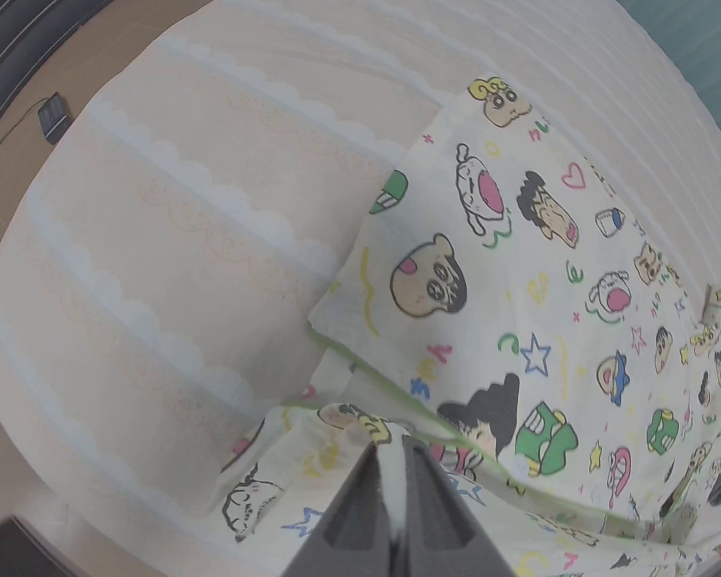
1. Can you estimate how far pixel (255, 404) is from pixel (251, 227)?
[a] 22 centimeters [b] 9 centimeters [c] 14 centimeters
[b] 9 centimeters
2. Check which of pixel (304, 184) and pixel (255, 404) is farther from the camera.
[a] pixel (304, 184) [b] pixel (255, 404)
[a] pixel (304, 184)
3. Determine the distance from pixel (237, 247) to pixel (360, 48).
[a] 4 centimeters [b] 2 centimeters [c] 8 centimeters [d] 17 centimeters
[d] 17 centimeters
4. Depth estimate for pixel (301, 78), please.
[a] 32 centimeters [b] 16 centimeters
[b] 16 centimeters
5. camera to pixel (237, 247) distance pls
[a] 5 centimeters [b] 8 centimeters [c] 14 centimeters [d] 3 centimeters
[c] 14 centimeters
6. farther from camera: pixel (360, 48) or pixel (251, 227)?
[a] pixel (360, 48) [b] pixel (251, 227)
[a] pixel (360, 48)
